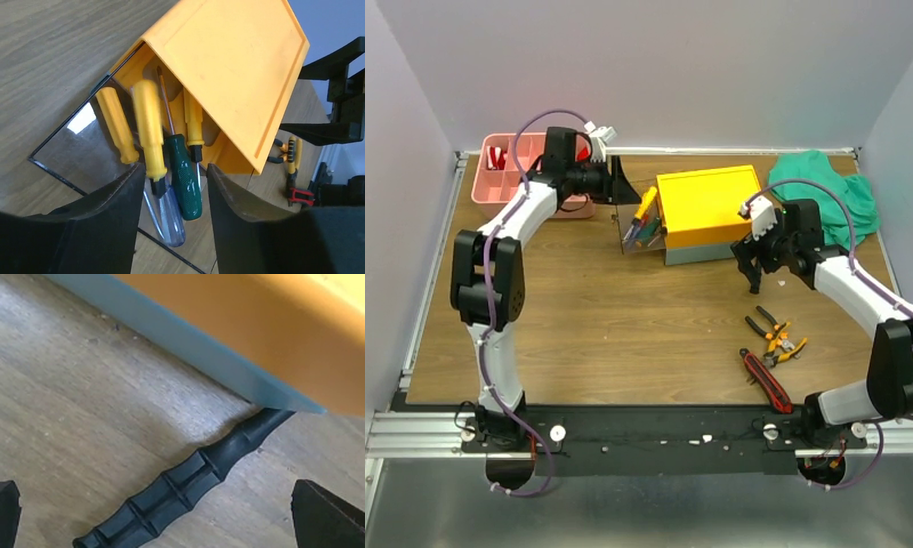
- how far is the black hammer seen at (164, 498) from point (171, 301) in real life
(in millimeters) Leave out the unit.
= 115
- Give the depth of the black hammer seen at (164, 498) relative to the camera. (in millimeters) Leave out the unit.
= 226
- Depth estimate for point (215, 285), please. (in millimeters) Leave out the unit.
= 103
